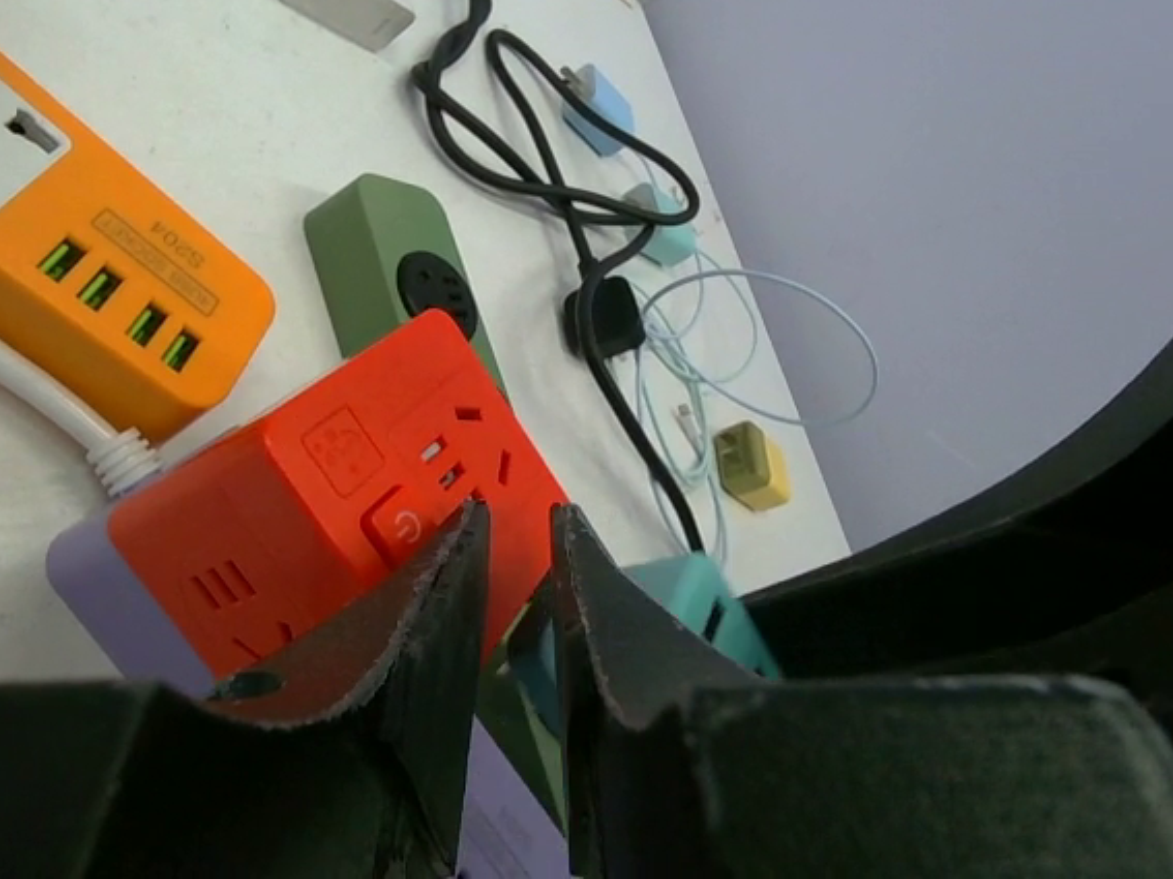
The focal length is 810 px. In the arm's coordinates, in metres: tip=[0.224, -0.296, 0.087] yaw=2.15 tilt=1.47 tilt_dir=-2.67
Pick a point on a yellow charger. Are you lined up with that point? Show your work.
Yellow charger: pixel (752, 464)
Going straight down, the gripper lands at: (234, 631)
Gap right in the image ~ 0.295 m
Gap up in the image ~ 0.164 m
Image right, in the arm's axes = (cos(yaw), sin(yaw)) = (cos(2.15), sin(2.15)) = (-0.547, 0.837)
Image up, in the arm's axes = (-sin(yaw), cos(yaw)) = (-0.837, -0.547)
Move = gap right * image right + gap up * image up = 0.295 * (-0.547, 0.837) + 0.164 * (-0.837, -0.547) = (-0.299, 0.157) m
Goal = tip + move = (0.224, -0.296) + (-0.299, 0.157) = (-0.075, -0.139) m
Length of the move = sqrt((-0.299)**2 + 0.157**2) = 0.338 m
Lined up (within 0.02 m)? 0.338 >= 0.02, so no
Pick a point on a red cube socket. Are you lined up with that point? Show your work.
Red cube socket: pixel (327, 499)
Going straight down, the gripper lands at: (234, 631)
Gap right in the image ~ -0.033 m, ignoring height (the point only appears right of the landing spot because of the viewpoint)
Gap up in the image ~ -0.005 m, ignoring height (the point only appears above the landing spot because of the viewpoint)
Image right, in the arm's axes = (cos(yaw), sin(yaw)) = (cos(2.15), sin(2.15)) = (-0.547, 0.837)
Image up, in the arm's axes = (-sin(yaw), cos(yaw)) = (-0.837, -0.547)
Move = gap right * image right + gap up * image up = -0.033 * (-0.547, 0.837) + (-0.005) * (-0.837, -0.547) = (0.022, -0.025) m
Goal = tip + move = (0.224, -0.296) + (0.022, -0.025) = (0.246, -0.321) m
Length of the move = sqrt(0.022**2 + (-0.025)**2) = 0.033 m
Lined up (within 0.02 m)? 0.033 >= 0.02, so no
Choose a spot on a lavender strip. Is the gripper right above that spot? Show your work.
Lavender strip: pixel (104, 580)
Going straight down, the gripper lands at: (234, 631)
Gap right in the image ~ -0.044 m
Gap up in the image ~ -0.007 m, ignoring height (the point only appears above the landing spot because of the viewpoint)
Image right, in the arm's axes = (cos(yaw), sin(yaw)) = (cos(2.15), sin(2.15)) = (-0.547, 0.837)
Image up, in the arm's axes = (-sin(yaw), cos(yaw)) = (-0.837, -0.547)
Move = gap right * image right + gap up * image up = -0.044 * (-0.547, 0.837) + (-0.007) * (-0.837, -0.547) = (0.030, -0.033) m
Goal = tip + move = (0.224, -0.296) + (0.030, -0.033) = (0.254, -0.329) m
Length of the move = sqrt(0.030**2 + (-0.033)**2) = 0.045 m
Lined up (within 0.02 m)? 0.045 >= 0.02, so no
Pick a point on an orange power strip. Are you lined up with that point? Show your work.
Orange power strip: pixel (50, 218)
Going straight down, the gripper lands at: (234, 631)
Gap right in the image ~ -0.078 m
Gap up in the image ~ 0.067 m
Image right, in the arm's axes = (cos(yaw), sin(yaw)) = (cos(2.15), sin(2.15)) = (-0.547, 0.837)
Image up, in the arm's axes = (-sin(yaw), cos(yaw)) = (-0.837, -0.547)
Move = gap right * image right + gap up * image up = -0.078 * (-0.547, 0.837) + 0.067 * (-0.837, -0.547) = (-0.013, -0.102) m
Goal = tip + move = (0.224, -0.296) + (-0.013, -0.102) = (0.211, -0.398) m
Length of the move = sqrt((-0.013)**2 + (-0.102)**2) = 0.103 m
Lined up (within 0.02 m)? 0.103 >= 0.02, so no
